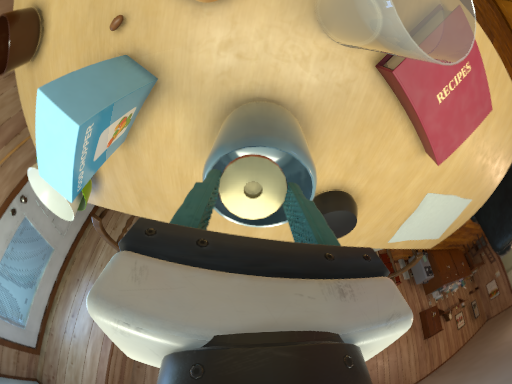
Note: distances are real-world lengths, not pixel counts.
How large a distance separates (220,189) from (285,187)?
2.38 inches

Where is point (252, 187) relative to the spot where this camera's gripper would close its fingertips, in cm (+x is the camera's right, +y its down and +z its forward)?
(0.0, 0.0, 0.2)

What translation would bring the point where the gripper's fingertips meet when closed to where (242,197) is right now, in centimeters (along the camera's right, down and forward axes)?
(-1.0, 0.9, -0.4)

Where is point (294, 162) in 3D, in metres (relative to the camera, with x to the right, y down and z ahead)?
(0.080, -0.061, 0.392)

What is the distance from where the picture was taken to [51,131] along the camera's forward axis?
0.471ft

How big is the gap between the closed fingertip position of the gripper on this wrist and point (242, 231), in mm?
473

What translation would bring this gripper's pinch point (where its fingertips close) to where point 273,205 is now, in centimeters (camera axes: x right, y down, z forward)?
(2.0, 1.7, 0.0)

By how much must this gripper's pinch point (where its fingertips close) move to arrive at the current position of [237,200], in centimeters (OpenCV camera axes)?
(-1.5, 1.2, -0.3)

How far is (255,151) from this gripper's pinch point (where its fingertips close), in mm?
246

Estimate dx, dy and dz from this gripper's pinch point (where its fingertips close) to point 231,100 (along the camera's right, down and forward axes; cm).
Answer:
(-4.4, -17.3, 15.8)

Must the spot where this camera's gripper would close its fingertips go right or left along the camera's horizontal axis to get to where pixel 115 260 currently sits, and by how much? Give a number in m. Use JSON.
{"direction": "left", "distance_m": 0.041}

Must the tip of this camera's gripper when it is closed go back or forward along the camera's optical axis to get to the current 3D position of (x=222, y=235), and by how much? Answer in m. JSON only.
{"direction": "back", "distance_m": 0.112}

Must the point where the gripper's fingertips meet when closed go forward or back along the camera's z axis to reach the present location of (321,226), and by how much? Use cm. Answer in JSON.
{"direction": "back", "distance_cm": 7.0}

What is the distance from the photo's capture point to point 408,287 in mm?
2462

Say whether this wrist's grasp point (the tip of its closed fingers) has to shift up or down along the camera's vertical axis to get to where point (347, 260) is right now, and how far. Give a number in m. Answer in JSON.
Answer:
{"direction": "down", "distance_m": 0.033}

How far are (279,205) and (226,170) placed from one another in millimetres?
61

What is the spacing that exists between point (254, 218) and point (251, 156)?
0.063 m

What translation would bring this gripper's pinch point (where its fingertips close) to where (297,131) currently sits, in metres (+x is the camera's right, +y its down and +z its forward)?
(0.065, -0.086, 0.088)

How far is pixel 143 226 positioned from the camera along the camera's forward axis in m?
0.066

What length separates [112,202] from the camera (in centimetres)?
57.3
